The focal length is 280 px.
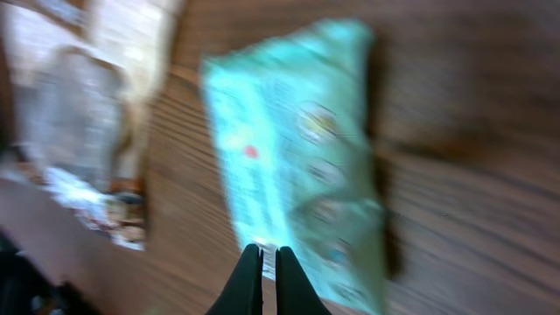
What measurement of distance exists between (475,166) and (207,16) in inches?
5.50

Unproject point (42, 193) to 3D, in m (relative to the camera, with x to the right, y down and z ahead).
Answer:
(-0.323, 0.052, 0.385)

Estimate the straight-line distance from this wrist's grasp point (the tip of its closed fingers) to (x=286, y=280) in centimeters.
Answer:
2.7

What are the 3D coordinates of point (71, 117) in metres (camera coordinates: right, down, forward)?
(-0.146, -0.027, 0.199)

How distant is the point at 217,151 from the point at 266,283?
0.295 ft

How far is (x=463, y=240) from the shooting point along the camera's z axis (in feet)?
0.361

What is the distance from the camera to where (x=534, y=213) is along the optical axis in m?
0.095

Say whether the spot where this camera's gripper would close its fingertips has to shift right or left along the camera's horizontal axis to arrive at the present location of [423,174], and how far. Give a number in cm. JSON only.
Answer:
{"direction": "right", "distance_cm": 5.8}

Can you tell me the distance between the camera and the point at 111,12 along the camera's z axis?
0.153m

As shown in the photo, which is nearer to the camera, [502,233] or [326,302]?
[502,233]

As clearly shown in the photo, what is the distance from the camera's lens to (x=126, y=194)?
21.4 centimetres

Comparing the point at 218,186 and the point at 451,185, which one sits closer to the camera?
the point at 451,185

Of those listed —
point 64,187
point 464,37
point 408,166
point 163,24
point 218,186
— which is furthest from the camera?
point 64,187

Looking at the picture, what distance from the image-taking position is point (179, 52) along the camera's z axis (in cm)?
16.5

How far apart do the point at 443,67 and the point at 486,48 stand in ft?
0.042

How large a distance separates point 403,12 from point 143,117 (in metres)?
0.171

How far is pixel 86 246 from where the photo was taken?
34.8 cm

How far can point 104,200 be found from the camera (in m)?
0.207

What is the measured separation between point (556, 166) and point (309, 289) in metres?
0.089

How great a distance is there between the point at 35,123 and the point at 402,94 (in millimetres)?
244

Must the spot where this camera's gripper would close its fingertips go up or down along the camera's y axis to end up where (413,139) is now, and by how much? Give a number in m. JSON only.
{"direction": "up", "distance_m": 0.041}

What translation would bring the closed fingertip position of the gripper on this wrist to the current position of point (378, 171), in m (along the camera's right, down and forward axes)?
(0.043, -0.028, 0.026)

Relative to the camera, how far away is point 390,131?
11.3 centimetres

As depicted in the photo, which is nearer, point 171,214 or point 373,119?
point 373,119

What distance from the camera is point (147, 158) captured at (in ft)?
0.708

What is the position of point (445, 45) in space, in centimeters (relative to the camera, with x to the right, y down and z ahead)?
(5.7, -3.8, 9.6)

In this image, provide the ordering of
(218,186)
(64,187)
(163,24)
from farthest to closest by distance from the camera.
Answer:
(64,187)
(218,186)
(163,24)
